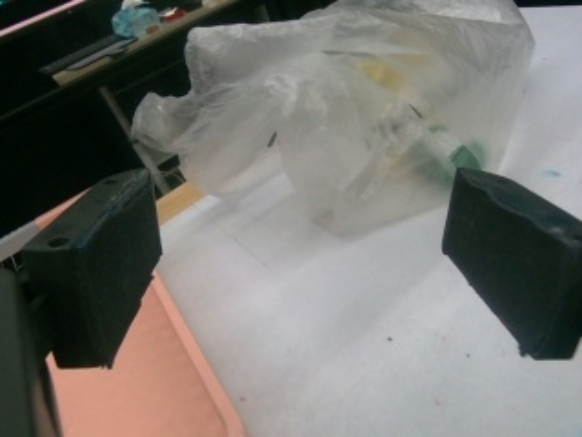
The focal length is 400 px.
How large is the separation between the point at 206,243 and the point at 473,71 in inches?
10.11

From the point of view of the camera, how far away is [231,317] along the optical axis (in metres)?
0.285

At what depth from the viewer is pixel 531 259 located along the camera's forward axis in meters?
0.078

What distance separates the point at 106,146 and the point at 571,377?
1.664m

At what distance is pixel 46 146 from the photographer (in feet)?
4.919

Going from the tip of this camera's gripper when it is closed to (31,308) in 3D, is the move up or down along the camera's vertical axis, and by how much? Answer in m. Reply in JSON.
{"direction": "down", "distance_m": 0.020}

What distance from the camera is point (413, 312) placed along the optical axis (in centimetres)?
24.1

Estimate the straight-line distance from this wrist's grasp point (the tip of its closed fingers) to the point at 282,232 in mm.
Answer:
235

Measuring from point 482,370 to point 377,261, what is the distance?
99mm

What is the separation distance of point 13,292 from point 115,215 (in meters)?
0.023

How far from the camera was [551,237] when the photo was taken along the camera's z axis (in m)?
0.073

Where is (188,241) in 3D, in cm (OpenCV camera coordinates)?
(-9.9, 2.2, 37.9)

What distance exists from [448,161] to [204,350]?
0.715 feet

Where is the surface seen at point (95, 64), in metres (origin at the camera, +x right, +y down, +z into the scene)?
(-0.527, -0.414, 1.046)

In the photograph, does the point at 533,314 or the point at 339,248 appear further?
the point at 339,248

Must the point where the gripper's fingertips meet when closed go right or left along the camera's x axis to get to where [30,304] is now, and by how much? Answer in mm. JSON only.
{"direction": "left", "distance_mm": 48}

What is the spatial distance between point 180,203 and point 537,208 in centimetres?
43.1

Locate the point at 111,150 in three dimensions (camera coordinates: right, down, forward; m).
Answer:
(-0.722, -0.274, 1.570)

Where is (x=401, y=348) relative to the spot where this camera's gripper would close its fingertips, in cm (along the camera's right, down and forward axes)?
(6.0, 7.9, 11.8)

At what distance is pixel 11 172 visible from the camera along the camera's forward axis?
1.514 meters

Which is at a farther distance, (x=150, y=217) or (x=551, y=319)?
(x=150, y=217)

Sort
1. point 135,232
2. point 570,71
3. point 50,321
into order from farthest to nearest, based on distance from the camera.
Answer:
point 570,71 → point 135,232 → point 50,321

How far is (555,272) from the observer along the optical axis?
2.85 inches

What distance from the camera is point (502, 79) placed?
0.921 feet

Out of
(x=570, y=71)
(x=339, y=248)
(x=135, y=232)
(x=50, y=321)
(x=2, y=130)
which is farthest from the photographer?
(x=2, y=130)

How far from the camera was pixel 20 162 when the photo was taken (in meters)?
1.506

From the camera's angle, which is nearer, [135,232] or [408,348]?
[135,232]
